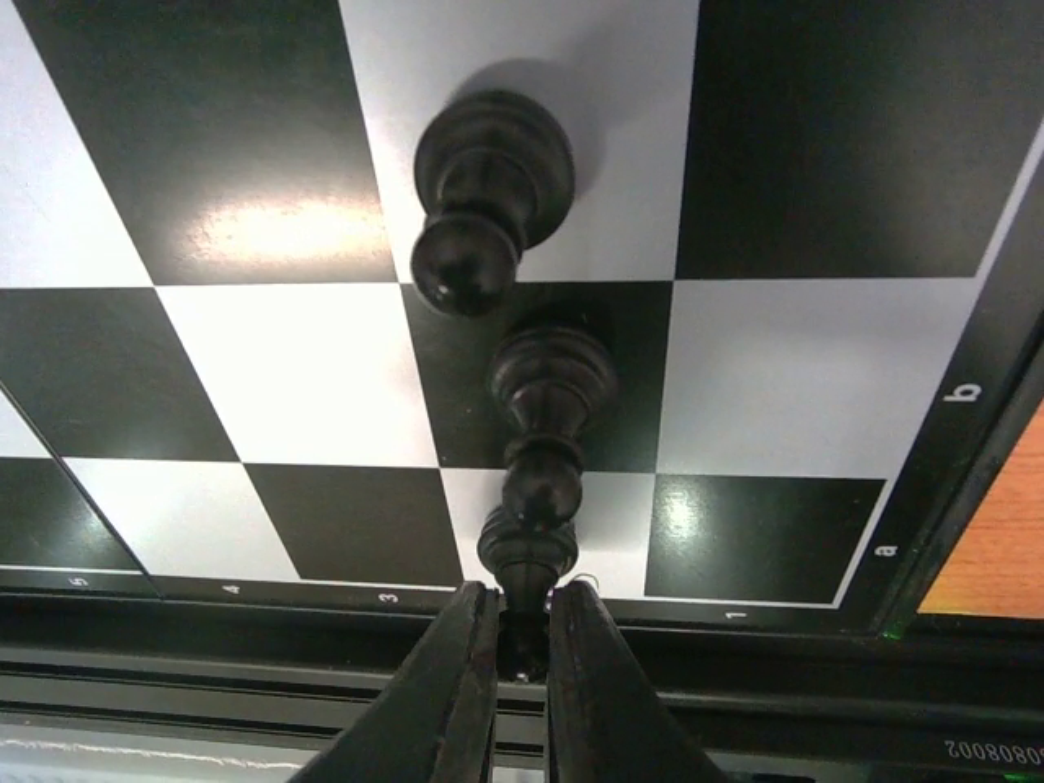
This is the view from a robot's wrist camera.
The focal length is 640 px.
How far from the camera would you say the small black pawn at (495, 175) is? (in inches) 2.1 inches
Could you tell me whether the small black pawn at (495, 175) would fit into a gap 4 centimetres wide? yes
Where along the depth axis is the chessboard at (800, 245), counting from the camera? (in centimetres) 6.7 centimetres
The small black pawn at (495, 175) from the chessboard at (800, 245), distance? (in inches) 1.4 inches
